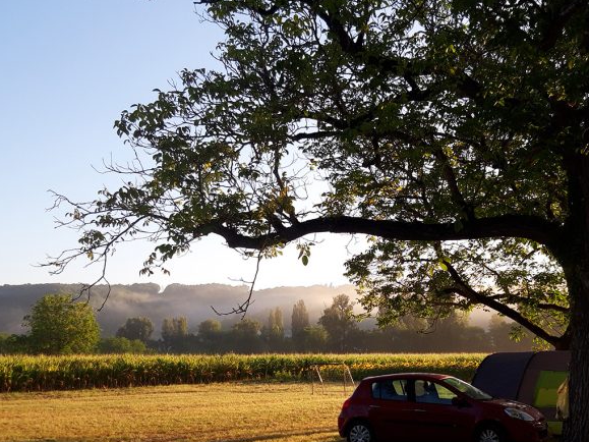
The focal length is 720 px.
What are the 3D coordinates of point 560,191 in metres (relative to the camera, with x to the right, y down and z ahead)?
(5.73, -0.63, 15.31)

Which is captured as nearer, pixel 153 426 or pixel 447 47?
pixel 447 47

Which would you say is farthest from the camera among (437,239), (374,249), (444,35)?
(374,249)

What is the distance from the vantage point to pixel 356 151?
12.4 metres

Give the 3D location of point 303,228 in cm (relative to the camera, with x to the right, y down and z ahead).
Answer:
(17, 14, 1264)

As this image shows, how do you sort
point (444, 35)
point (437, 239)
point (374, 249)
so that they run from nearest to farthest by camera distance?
1. point (444, 35)
2. point (437, 239)
3. point (374, 249)

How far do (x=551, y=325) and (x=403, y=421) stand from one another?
7.78 metres

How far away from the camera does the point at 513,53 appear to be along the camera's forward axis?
411 inches

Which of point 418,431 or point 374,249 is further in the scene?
point 374,249

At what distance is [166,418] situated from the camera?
24643mm

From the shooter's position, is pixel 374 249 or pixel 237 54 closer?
pixel 237 54

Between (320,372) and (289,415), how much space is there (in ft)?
91.1

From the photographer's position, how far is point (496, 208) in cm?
1477

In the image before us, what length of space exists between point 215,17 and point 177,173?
2.72 metres

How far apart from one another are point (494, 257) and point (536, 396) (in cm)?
398

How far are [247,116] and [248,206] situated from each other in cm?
159

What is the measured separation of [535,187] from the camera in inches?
558

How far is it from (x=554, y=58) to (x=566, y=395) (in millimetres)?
9891

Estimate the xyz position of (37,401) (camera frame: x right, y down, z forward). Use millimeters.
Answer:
(-11803, 8320, 33794)

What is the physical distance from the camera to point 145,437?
63.5 ft

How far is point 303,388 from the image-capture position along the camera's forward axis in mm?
42727

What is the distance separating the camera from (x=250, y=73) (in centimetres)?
1192

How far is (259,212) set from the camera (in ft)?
40.6
